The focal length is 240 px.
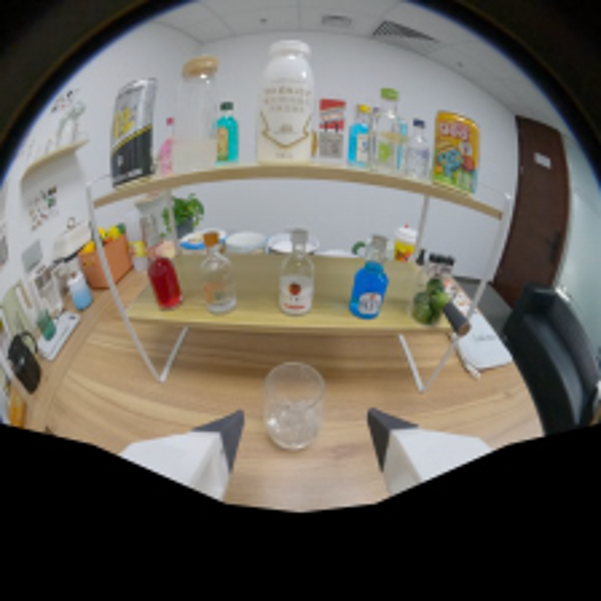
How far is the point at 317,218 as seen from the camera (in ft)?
6.47

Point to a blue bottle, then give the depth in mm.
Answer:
(368, 288), 254 mm

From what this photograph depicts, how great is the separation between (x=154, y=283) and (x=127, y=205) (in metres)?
1.24

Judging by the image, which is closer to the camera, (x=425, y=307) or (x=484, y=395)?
(x=425, y=307)

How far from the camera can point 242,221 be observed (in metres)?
1.98

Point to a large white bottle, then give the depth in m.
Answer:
[288, 103], 0.143 m

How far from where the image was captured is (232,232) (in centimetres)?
203.1

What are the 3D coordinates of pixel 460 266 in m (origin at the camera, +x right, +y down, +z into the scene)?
(1.823, -0.404, 2.210)

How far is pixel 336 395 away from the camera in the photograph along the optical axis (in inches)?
14.33

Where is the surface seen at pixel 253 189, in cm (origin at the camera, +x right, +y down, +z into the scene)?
(-40.1, -96.6, 181.0)

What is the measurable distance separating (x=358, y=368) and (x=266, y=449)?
0.716 feet

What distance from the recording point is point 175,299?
274 mm

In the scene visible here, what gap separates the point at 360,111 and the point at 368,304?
0.859 feet

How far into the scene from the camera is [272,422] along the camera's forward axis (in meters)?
0.24

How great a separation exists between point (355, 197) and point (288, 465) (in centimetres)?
200.9

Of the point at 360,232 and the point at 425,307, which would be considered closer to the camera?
the point at 425,307

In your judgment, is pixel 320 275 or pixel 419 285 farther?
pixel 320 275

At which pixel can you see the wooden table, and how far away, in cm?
(122, 390), 32.1 cm

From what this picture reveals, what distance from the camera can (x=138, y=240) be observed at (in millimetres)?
624

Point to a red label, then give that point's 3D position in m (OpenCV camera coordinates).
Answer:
(296, 285), at (-0.004, -0.018, 0.252)

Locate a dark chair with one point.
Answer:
(554, 352)

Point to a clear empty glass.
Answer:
(293, 403)

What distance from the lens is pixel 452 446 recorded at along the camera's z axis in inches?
2.44
